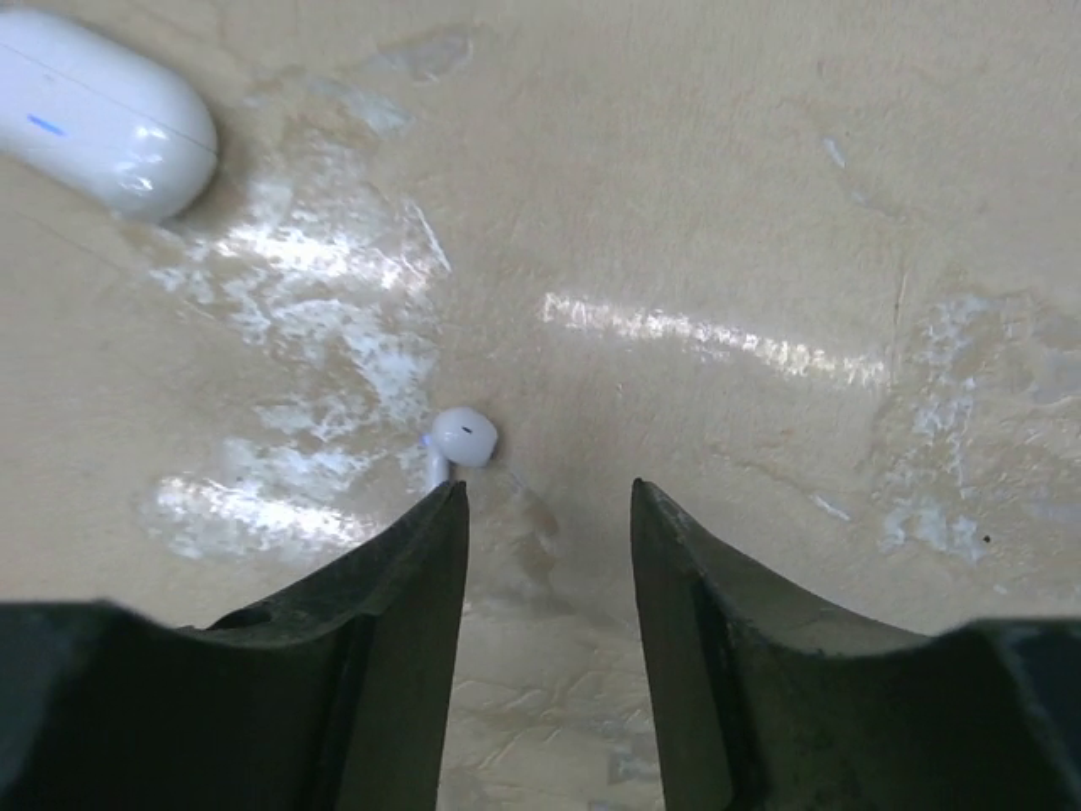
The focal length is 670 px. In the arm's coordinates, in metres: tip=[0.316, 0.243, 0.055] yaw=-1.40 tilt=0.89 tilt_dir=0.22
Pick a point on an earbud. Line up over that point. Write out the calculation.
Earbud: pixel (463, 438)
Spot straight below the gripper: (557, 480)
Error right in the picture ≈ -0.026 m
Error up in the picture ≈ 0.012 m
Picture right, in the arm's axes = (cos(yaw), sin(yaw)) = (cos(-1.40), sin(-1.40)) = (0.170, -0.985)
Picture up, in the arm's axes = (-sin(yaw), cos(yaw)) = (0.985, 0.170)
Move = error right × picture right + error up × picture up = -0.026 × (0.170, -0.985) + 0.012 × (0.985, 0.170) = (0.007, 0.028) m
Target = tip + move = (0.316, 0.243) + (0.007, 0.028) = (0.323, 0.271) m
Distance to move = √(0.007² + 0.028²) = 0.029 m
Lined up to begin with (within 0.02 m)? 0.029 ≥ 0.02, so no
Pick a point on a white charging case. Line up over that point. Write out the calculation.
White charging case: pixel (95, 114)
Spot straight below the gripper: (557, 480)
Error right in the picture ≈ -0.115 m
Error up in the picture ≈ 0.094 m
Picture right, in the arm's axes = (cos(yaw), sin(yaw)) = (cos(-1.40), sin(-1.40)) = (0.170, -0.985)
Picture up, in the arm's axes = (-sin(yaw), cos(yaw)) = (0.985, 0.170)
Move = error right × picture right + error up × picture up = -0.115 × (0.170, -0.985) + 0.094 × (0.985, 0.170) = (0.073, 0.129) m
Target = tip + move = (0.316, 0.243) + (0.073, 0.129) = (0.389, 0.372) m
Distance to move = √(0.073² + 0.129²) = 0.148 m
Lined up to begin with (within 0.02 m)? 0.148 ≥ 0.02, so no
